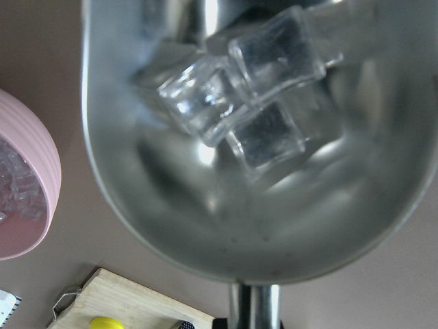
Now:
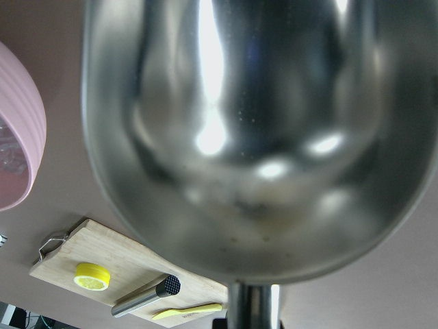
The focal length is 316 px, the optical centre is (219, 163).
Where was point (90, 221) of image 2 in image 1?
[102, 270]
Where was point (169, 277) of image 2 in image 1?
[184, 323]
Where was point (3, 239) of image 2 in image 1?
[17, 301]
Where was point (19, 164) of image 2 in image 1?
[36, 211]
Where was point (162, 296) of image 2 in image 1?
out of view
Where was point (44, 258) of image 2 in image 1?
[57, 317]
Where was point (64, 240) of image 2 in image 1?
[78, 294]
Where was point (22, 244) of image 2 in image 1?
[35, 304]
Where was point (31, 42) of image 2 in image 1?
[47, 102]
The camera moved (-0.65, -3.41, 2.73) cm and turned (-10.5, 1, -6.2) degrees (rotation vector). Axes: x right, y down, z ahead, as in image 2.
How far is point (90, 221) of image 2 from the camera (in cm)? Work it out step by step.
Match in image 1: (102, 270)
Lens distortion: small
Without the rotation = (102, 270) rotated by (10.5, -1, 6.2) degrees = (93, 196)
Parallax in y = 196 - 221 = -25 px
Pixels from centre = 196 - 163 = 33 px
Depth = (focal length · move down - pixels from centre · move ahead) / parallax = (316 · (-3.41) - 33 · 2.73) / (-25) = (-1077.56 - 90.09) / (-25) = -1167.65 / (-25) = 46.7 cm
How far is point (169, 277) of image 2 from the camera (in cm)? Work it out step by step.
Match in image 1: (184, 323)
Lens distortion: small
Without the rotation = (184, 323) rotated by (10.5, -1, 6.2) degrees = (168, 252)
Parallax in y = 252 - 277 = -25 px
Pixels from centre = 252 - 163 = 89 px
Depth = (focal length · move down - pixels from centre · move ahead) / parallax = (316 · (-3.41) - 89 · 2.73) / (-25) = (-1077.56 - 242.97) / (-25) = -1320.53 / (-25) = 52.8 cm
